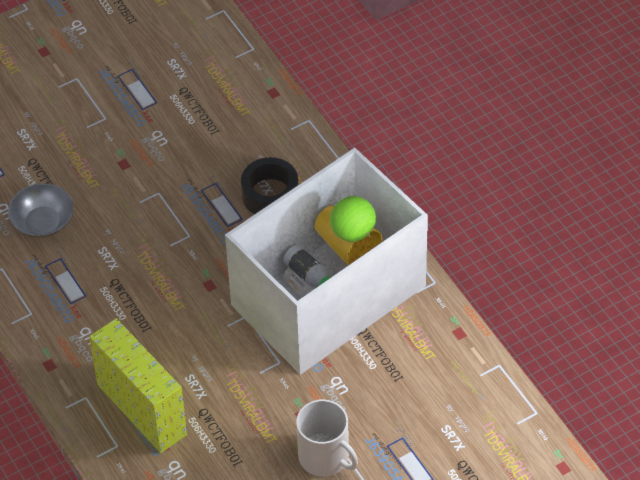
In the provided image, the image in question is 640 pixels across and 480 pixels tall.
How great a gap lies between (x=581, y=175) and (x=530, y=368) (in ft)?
1.807

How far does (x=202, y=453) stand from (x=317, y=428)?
0.208 m

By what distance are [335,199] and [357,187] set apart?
4.7cm

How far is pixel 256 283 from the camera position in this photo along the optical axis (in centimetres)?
436.1

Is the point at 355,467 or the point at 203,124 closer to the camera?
the point at 355,467

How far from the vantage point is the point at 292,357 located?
14.506ft

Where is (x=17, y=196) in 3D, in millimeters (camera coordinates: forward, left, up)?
(4644, 570, 82)

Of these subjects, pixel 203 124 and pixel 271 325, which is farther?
pixel 203 124

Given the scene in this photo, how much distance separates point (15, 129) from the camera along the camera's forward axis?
4.784 m

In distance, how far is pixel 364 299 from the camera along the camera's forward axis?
4417 mm

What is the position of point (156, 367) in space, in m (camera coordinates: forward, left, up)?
(4.265, 0.283, -0.221)

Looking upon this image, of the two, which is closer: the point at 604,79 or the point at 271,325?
the point at 271,325

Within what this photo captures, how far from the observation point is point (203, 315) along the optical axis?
4.519 m

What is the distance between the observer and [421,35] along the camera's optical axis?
598.2 cm

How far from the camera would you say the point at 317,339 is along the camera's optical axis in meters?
4.394

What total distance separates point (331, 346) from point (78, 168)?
0.647 m

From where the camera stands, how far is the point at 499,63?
592.5 cm
